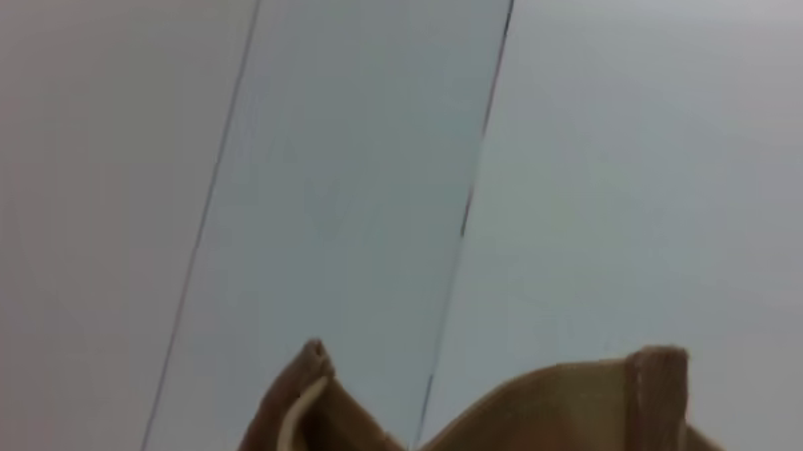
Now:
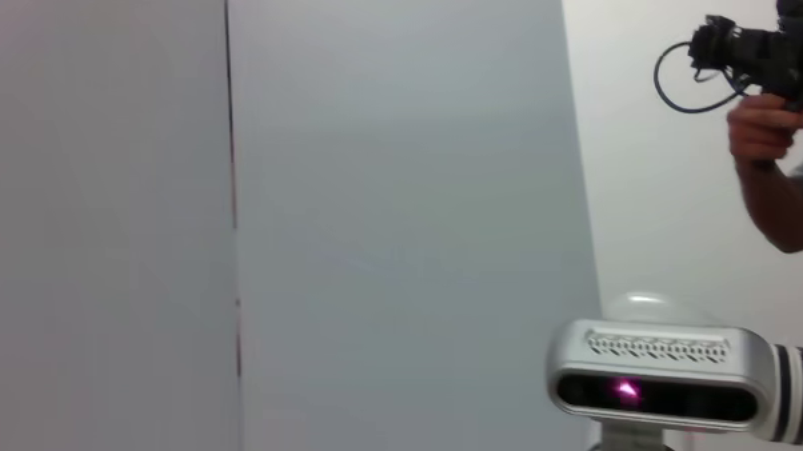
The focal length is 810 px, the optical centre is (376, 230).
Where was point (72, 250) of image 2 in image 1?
[349, 61]
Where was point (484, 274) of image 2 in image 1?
[734, 187]
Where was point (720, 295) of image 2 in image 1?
out of view
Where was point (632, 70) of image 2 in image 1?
out of view
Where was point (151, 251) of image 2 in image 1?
[413, 89]
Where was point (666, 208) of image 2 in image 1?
out of view
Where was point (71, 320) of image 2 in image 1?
[335, 120]
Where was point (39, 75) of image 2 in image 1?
out of view
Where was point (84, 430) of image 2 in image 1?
[326, 216]
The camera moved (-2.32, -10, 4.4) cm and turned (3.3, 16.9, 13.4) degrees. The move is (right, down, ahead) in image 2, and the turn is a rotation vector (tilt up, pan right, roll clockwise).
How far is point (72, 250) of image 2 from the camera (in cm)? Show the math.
Match in image 1: (349, 61)
Lens distortion: small
With the camera's turn undone = (349, 61) rotated by (-3.3, -16.9, -13.4) degrees = (68, 140)
Parallax in y = 140 - 250 = -110 px
Pixels from centre = 140 - 230 = -90 px
Depth = (focal length * move down - pixels from centre * move ahead) / parallax = (810 * (-10) - (-90) * 4.4) / (-110) = (-8100 - (-396)) / (-110) = -7704 / (-110) = 70.0 cm
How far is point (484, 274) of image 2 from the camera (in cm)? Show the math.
Match in image 1: (734, 187)
Lens distortion: small
With the camera's turn undone = (734, 187) rotated by (-3.3, -16.9, -13.4) degrees = (463, 186)
Parallax in y = 186 - 274 = -88 px
Pixels from centre = 186 - 230 = -44 px
Depth = (focal length * move down - pixels from centre * move ahead) / parallax = (810 * (-10) - (-44) * 4.4) / (-88) = (-8100 - (-193.6)) / (-88) = -7906.4 / (-88) = 89.8 cm
